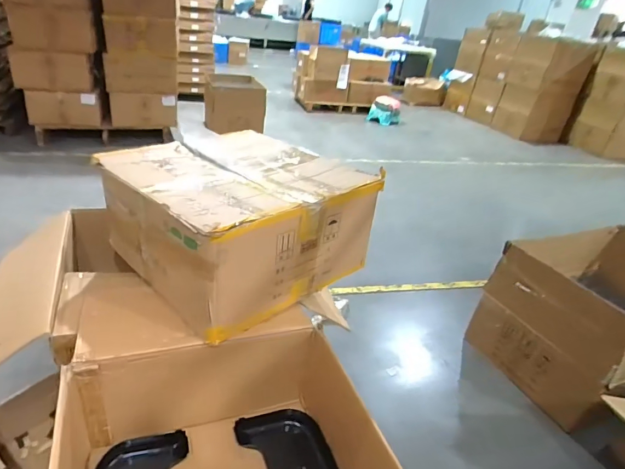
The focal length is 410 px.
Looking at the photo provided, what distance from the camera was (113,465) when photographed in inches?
31.59

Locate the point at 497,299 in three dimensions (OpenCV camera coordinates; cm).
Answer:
(69.2, 24.7, 162.7)

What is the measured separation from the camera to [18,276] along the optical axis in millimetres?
977

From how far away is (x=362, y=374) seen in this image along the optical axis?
5.182 ft

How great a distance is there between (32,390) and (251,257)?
87.1cm

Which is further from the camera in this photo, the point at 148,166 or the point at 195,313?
the point at 148,166

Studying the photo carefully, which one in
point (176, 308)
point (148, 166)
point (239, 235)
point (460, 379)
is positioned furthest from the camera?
point (460, 379)

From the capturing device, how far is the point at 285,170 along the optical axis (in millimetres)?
1089

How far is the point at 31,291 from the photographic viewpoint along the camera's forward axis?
0.925 metres

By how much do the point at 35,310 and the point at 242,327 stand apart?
0.471 m

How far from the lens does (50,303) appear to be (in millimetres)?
876

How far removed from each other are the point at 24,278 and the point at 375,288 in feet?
4.699

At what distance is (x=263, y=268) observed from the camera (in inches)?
33.59

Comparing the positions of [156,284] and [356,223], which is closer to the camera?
[156,284]

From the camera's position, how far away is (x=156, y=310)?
925 millimetres

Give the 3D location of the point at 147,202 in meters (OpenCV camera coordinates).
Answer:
(-0.352, -0.067, 0.842)

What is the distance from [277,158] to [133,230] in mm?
437

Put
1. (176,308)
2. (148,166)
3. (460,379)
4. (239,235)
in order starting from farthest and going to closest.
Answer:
(460,379) > (148,166) > (176,308) > (239,235)

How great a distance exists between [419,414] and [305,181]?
82.9 cm

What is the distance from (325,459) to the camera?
90.4cm

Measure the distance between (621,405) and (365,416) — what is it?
0.738 metres

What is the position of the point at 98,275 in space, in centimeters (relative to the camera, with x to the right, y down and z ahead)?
(-55.3, 10.5, 101.0)

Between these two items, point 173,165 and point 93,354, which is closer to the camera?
point 93,354
